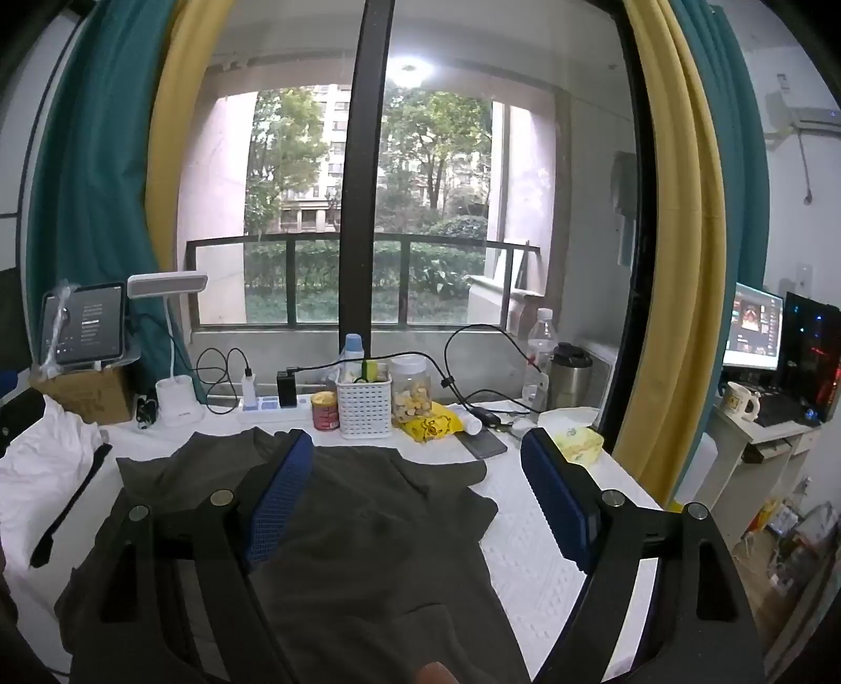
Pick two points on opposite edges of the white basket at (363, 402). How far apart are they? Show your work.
True size: about 9.2 cm
Edges: (338, 411), (390, 408)
Size in the image = sqrt((390 - 338)^2 + (411 - 408)^2) = 52 px
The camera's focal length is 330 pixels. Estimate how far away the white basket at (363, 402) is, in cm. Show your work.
Distance = focal length * true size / size in the image = 330 * 9.2 / 52 = 58.4 cm
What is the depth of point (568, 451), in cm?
44.6
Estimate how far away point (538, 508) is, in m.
0.40
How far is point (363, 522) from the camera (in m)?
0.36
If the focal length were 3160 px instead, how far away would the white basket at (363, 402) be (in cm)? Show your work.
Distance = focal length * true size / size in the image = 3160 * 9.2 / 52 = 559.1 cm
